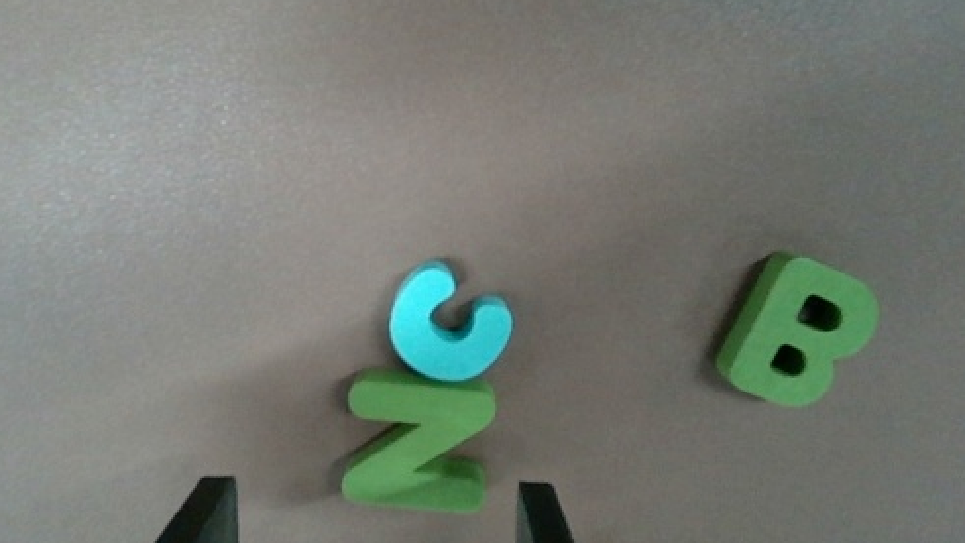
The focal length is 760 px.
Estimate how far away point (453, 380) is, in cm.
16.5
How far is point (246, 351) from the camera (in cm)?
17.0
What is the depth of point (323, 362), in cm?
17.0
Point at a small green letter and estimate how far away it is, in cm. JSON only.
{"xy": [806, 315], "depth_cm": 16.6}
